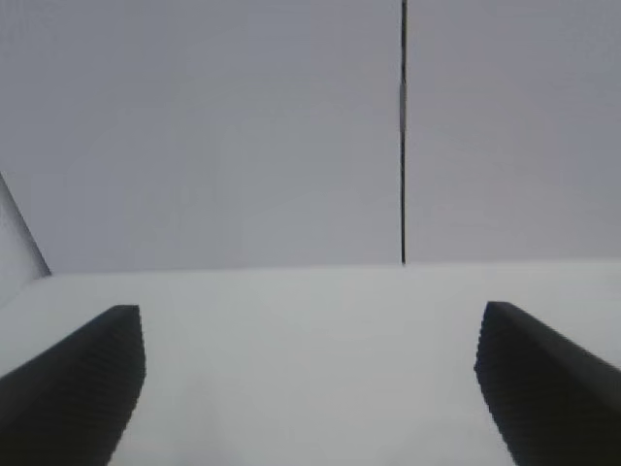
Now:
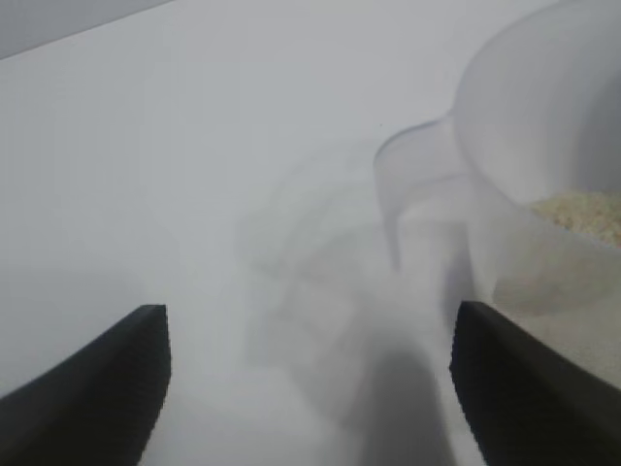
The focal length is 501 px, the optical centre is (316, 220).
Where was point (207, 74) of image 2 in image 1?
[363, 312]
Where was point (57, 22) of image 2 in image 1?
[260, 239]
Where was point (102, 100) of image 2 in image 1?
[286, 309]
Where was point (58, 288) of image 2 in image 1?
[250, 450]
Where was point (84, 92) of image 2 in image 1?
[274, 298]
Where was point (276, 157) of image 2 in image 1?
[410, 396]
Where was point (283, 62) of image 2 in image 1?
[420, 320]
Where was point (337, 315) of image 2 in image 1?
out of view
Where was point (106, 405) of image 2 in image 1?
on the gripper
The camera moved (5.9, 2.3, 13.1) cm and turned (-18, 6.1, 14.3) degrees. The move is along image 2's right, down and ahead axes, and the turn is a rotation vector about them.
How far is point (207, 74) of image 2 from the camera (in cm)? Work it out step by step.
In image 1: (363, 312)
Lens distortion: small
Without the rotation = (363, 312) rotated by (18, -6.1, -14.3) degrees = (311, 147)
Disparity in x = 311 − 207 = 104 px
Pixels from centre = 311 − 316 = -5 px
Depth = (focal length × move right − pixels from centre × move ahead) ÷ disparity = (501 × 5.9 − (-5) × 13.1) ÷ 104 = (2955.9 − (-65.5)) ÷ 104 = 3021.4 ÷ 104 = 29.1 cm
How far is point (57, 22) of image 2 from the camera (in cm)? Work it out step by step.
In image 1: (260, 239)
Lens distortion: small
Without the rotation = (260, 239) rotated by (18, -6.1, -14.3) degrees = (189, 100)
Disparity in x = 189 − 57 = 132 px
Pixels from centre = 189 − 316 = -127 px
Depth = (focal length × move right − pixels from centre × move ahead) ÷ disparity = (501 × 5.9 − (-127) × 13.1) ÷ 132 = (2955.9 − (-1663.7)) ÷ 132 = 4619.6 ÷ 132 = 35.0 cm
